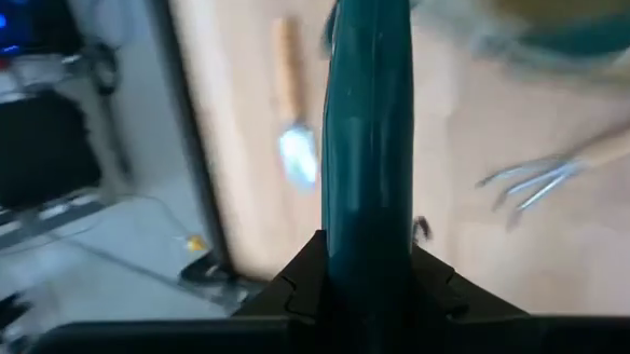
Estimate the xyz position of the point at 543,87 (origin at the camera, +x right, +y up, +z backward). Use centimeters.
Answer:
(15.3, 5.9, -23.1)

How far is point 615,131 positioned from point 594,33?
62mm

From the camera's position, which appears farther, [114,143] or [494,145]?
[114,143]

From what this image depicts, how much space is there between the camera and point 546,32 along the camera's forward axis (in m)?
0.220

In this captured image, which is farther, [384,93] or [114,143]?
[114,143]

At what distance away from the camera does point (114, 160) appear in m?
2.241

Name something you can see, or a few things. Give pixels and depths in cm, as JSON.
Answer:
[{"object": "hand fork", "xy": [552, 171], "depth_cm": 24.4}]

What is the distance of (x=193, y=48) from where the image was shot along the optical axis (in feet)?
1.285

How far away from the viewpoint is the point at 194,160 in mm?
439

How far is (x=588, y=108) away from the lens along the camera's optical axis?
8.72 inches

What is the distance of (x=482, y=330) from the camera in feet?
0.149

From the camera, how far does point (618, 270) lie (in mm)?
242

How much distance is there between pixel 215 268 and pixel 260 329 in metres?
0.485

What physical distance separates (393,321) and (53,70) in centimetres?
270.2

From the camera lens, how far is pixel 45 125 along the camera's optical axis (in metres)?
1.937

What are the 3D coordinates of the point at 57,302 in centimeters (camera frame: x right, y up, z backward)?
(-308.3, -150.6, -415.1)

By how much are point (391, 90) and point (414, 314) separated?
4.4 cm

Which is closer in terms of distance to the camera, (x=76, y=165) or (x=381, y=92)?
(x=381, y=92)
